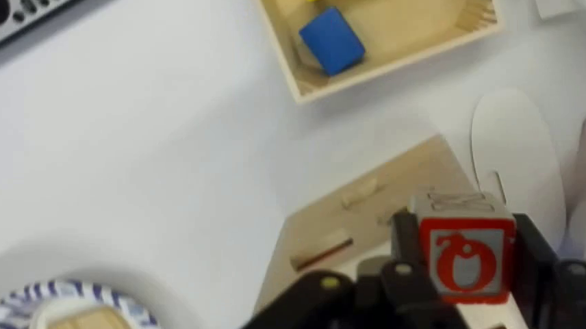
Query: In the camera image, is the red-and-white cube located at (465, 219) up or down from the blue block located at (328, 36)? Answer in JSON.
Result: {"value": "down"}
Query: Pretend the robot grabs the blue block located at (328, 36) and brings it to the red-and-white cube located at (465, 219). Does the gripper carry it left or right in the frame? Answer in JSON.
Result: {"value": "right"}
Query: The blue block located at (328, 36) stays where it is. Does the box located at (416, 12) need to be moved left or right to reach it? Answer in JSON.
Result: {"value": "left"}
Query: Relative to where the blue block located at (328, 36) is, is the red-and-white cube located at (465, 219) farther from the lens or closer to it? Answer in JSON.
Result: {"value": "closer"}
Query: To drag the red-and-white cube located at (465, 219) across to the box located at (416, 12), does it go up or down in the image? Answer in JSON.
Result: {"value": "up"}
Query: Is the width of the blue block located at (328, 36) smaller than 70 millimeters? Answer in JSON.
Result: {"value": true}
